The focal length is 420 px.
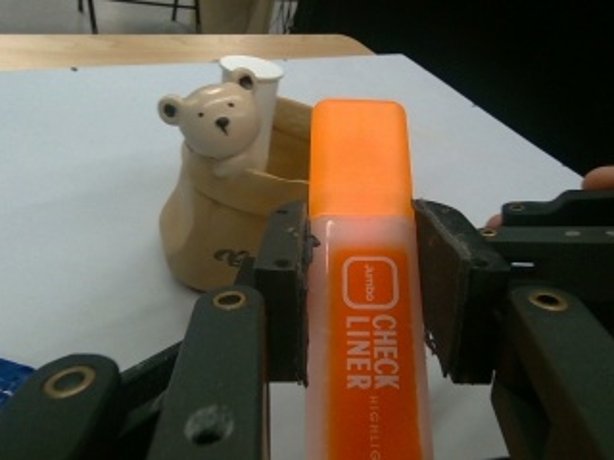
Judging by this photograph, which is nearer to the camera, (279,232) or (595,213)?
(279,232)

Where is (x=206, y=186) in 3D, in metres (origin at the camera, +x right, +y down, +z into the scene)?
(-0.039, -0.017, 0.162)

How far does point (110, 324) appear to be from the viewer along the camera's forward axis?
18.1cm

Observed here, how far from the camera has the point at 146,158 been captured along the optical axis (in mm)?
265

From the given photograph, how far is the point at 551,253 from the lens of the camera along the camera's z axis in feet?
0.37

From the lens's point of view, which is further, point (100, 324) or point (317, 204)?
point (100, 324)

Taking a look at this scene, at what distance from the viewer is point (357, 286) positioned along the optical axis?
0.08m

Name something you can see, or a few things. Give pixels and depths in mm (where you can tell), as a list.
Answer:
- wooden bear-shaped holder [217, 206]: 167 mm
- white tube [256, 73]
- orange highlighter [363, 250]: 85 mm

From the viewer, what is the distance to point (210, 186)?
16.2 centimetres

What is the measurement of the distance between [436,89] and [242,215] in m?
0.40

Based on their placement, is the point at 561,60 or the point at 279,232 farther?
the point at 561,60

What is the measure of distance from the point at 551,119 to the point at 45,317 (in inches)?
39.75

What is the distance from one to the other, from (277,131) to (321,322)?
0.15 m

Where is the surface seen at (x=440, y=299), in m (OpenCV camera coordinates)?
(0.026, 0.014, 0.080)

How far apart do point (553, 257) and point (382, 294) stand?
6.4 centimetres

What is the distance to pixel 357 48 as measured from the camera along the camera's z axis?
0.57 meters

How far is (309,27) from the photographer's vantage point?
4.445 feet

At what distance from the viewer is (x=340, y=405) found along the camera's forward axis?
73 millimetres
